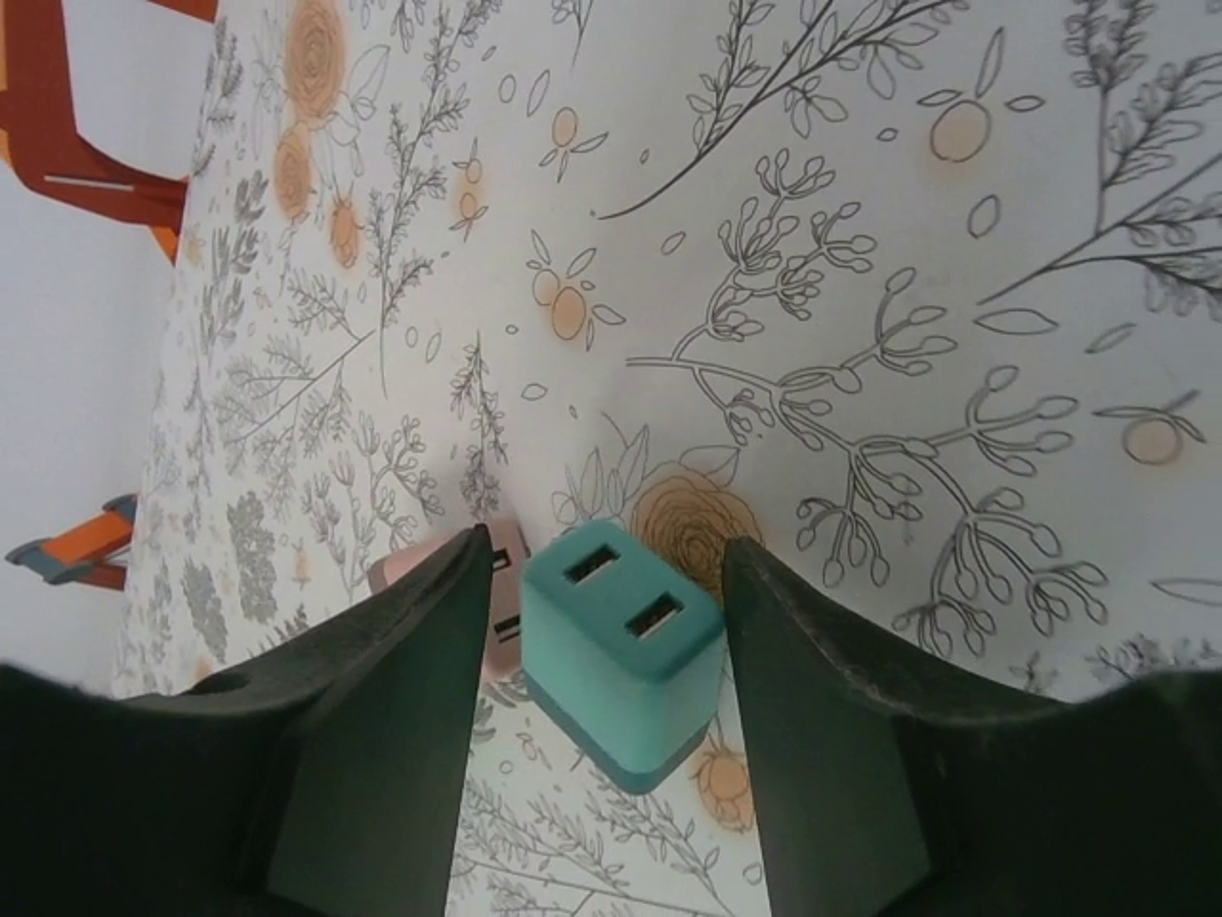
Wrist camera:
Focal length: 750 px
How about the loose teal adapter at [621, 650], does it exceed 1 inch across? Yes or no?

yes

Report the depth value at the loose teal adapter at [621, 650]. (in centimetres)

13.6

